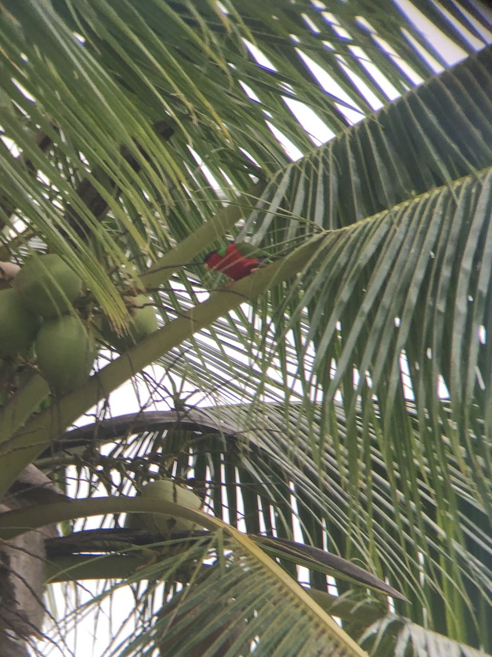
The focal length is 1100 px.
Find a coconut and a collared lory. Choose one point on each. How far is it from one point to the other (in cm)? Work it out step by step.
Coconut: at (164, 519), depth ≈ 306.9 cm
Collared lory: at (235, 260), depth ≈ 293.7 cm
Gap across the image ≈ 74.2 cm
Depth gap = 306.9 - 293.7 = 13.2 cm
Straight-line distance = √(gap across the image² + depth gap²) = √(74.2² + 13.2²) = 75.4 cm
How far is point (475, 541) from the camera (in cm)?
350.8
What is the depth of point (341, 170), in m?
3.210
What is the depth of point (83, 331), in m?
2.784
